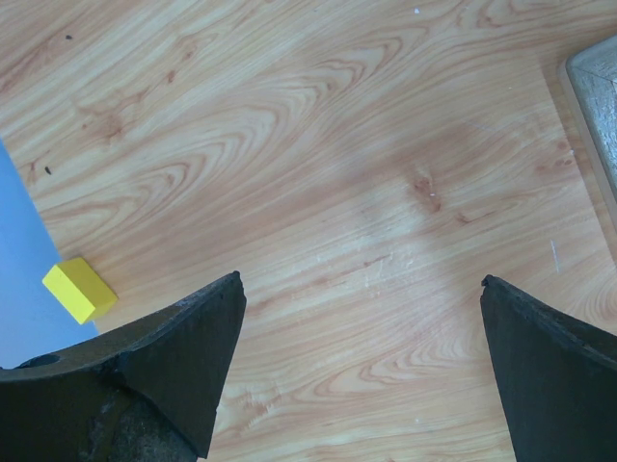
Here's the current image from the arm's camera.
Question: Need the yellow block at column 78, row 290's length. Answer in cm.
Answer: 5.4

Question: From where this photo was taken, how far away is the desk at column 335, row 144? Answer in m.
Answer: 0.295

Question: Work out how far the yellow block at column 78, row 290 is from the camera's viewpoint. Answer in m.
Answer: 0.340

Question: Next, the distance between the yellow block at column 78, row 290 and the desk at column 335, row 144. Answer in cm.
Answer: 24.6

